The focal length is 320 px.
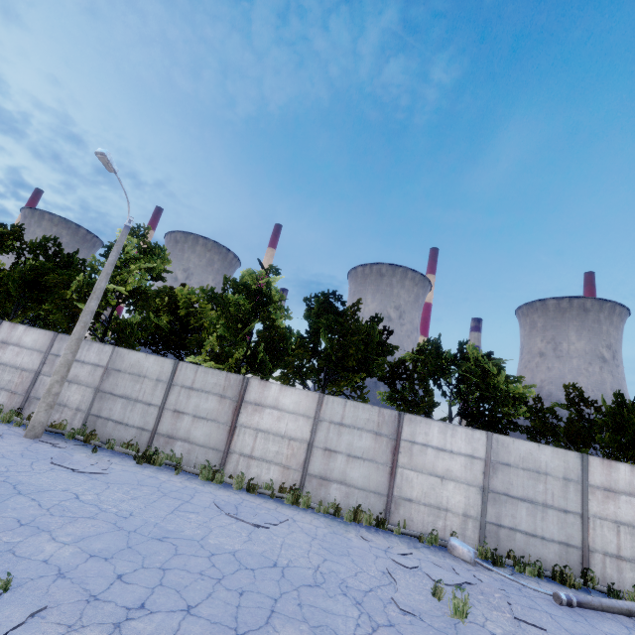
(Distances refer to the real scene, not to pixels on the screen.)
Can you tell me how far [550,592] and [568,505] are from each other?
3546mm

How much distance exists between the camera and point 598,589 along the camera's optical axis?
926cm

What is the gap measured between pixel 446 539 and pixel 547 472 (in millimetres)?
4033

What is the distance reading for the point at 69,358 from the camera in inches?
461

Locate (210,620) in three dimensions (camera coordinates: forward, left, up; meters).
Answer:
(4.47, 1.50, -4.27)

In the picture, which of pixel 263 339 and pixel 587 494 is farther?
pixel 263 339

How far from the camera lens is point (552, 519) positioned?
10242mm

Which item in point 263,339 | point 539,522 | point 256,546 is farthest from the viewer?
point 263,339

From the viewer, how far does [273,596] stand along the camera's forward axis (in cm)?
536

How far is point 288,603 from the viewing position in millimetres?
5266

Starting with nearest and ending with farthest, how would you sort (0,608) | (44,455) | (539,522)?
(0,608) → (44,455) → (539,522)

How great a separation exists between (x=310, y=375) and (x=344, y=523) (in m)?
8.73

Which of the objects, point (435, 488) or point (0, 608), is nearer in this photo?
point (0, 608)

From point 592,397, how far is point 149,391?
90.8 metres

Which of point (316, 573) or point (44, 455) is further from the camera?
point (44, 455)

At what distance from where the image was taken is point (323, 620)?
5055mm

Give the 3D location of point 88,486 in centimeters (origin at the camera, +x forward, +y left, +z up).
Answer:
(806, 581, -430)

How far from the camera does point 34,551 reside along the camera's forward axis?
16.6ft

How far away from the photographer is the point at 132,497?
8031mm

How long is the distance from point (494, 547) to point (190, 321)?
1629 centimetres

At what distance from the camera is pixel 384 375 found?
60.0ft

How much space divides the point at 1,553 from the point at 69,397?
391 inches

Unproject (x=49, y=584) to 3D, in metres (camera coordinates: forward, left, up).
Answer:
(4.42, 3.73, -3.72)
